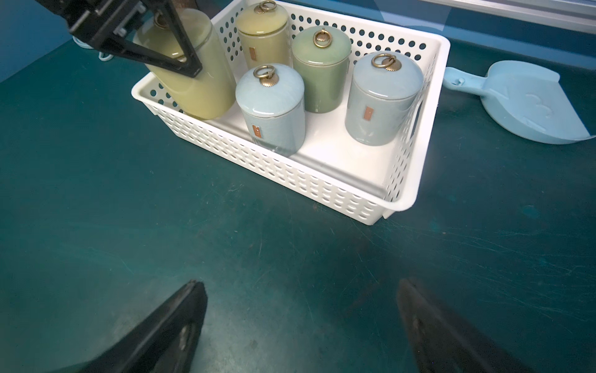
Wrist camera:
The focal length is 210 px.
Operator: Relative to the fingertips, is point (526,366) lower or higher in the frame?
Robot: Lower
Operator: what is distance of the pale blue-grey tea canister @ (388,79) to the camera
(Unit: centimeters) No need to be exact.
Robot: 24
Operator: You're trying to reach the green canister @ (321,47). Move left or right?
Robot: right
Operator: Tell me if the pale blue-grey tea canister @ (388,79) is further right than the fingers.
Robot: Yes
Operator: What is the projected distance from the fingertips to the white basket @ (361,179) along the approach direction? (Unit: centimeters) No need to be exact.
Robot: 20
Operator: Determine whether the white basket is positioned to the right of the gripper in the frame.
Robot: Yes
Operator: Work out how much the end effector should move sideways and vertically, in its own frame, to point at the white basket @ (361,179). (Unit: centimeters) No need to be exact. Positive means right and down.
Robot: [8, 4]
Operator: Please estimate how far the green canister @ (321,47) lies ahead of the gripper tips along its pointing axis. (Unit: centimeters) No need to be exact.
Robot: 25
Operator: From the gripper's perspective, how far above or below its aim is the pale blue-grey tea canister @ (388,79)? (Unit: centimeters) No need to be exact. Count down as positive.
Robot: -7
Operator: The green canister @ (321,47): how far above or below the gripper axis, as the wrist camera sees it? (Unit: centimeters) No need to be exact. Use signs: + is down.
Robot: -11
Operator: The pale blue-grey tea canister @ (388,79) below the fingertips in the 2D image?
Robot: No
